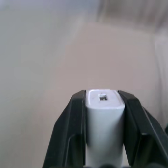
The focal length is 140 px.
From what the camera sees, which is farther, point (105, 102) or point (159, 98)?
point (159, 98)

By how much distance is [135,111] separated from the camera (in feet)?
0.220

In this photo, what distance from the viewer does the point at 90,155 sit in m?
0.076

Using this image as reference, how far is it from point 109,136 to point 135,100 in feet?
0.081

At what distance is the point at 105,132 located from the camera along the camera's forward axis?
2.81 inches

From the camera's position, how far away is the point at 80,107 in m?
0.071

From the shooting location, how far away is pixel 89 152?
0.076 meters

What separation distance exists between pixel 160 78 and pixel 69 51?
0.257 meters

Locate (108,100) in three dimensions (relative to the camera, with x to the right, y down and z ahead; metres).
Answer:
(0.014, 0.009, 0.077)

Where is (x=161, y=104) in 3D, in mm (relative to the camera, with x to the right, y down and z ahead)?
(177, 47, 305)

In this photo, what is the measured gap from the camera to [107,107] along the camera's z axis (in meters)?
0.069

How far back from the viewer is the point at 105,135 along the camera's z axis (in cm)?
7.2

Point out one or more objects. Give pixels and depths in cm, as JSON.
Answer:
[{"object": "charger", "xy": [103, 119], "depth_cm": 6.9}]

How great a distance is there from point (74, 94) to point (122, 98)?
0.030 m

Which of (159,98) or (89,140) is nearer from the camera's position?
(89,140)

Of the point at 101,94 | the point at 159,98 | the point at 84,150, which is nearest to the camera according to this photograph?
the point at 84,150

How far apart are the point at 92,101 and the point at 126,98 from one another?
1.9cm

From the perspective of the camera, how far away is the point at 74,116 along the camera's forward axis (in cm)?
6.5
